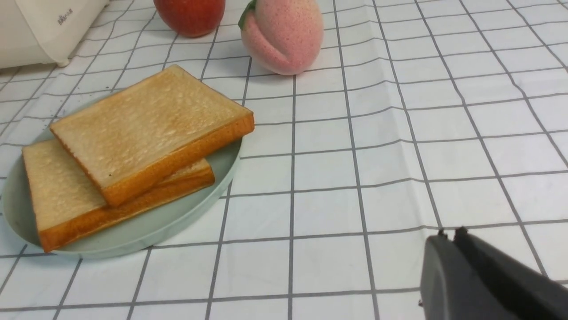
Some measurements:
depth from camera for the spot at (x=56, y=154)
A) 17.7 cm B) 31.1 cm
B)
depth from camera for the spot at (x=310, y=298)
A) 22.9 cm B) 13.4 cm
A)
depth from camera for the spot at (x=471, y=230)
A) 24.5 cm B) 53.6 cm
A)
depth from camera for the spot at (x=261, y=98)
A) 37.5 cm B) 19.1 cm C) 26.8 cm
A)
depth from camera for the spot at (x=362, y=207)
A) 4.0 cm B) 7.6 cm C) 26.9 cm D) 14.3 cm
C)
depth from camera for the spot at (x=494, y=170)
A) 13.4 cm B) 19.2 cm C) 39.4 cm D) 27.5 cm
D)
